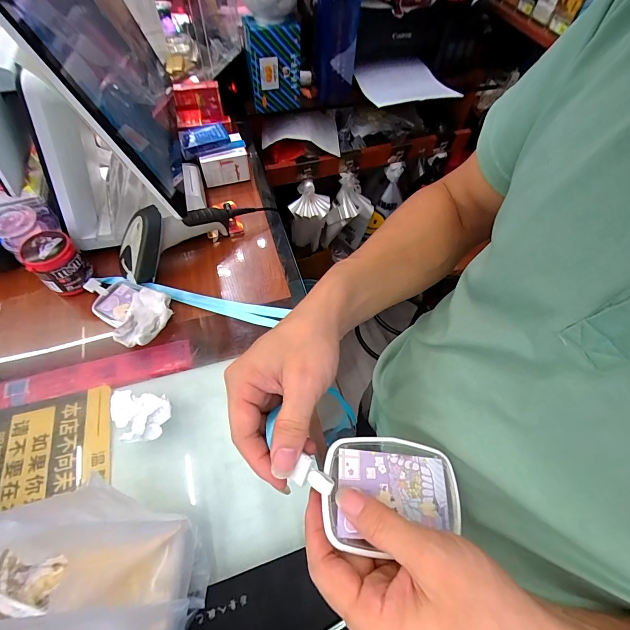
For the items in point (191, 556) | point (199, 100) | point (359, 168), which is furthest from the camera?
point (359, 168)

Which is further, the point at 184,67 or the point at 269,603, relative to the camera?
the point at 184,67

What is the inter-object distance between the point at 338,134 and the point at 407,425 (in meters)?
1.010

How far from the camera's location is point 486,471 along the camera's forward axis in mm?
236

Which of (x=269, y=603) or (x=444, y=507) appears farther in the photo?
(x=269, y=603)

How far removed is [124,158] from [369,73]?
0.745m

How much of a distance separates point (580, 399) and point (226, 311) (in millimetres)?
433

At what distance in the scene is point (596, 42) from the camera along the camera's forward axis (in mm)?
196

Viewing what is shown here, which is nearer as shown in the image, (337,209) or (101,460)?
(101,460)

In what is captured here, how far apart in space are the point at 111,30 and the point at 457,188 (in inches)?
31.45

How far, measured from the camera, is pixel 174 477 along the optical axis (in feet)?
1.326

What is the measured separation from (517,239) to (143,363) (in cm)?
51.6

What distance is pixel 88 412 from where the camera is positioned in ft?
1.511

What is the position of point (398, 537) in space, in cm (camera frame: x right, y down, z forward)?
(4.7, 12.5, 19.1)

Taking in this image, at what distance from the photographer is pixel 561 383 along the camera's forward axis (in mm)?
195

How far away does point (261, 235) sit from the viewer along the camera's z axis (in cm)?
62.4

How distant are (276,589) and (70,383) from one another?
0.391m

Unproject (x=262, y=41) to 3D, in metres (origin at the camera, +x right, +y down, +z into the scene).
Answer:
(-0.107, -0.555, 0.690)

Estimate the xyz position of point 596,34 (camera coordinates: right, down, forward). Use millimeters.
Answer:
(162, -162, 196)

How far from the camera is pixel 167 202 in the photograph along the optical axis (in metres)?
0.410

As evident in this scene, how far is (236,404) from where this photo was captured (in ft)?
0.766

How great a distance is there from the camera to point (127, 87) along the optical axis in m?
0.703

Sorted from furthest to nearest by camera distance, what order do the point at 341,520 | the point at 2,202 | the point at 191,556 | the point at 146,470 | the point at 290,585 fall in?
the point at 2,202 > the point at 146,470 > the point at 290,585 > the point at 191,556 > the point at 341,520
